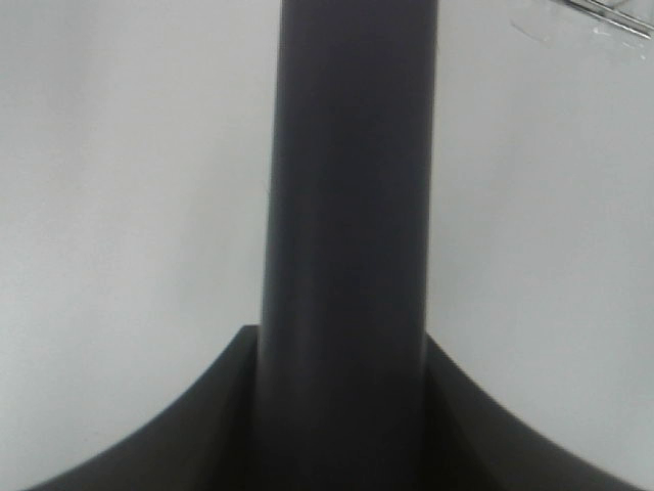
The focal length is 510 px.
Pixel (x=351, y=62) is 19.8 centimeters above the work surface.
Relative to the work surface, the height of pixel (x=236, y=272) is 0.0 centimeters.
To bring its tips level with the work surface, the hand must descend 16.6 centimeters.
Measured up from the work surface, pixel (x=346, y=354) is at 20.8 centimeters.
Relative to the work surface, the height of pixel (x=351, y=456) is 21.1 centimeters.
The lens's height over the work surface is 27.9 centimeters.
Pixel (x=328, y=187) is 20.2 centimeters above the work surface.
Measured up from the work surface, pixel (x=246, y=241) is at 0.0 centimeters.
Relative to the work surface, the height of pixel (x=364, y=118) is 20.1 centimeters.
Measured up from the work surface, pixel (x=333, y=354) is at 20.8 centimeters.
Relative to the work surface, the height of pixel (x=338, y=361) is 20.8 centimeters.
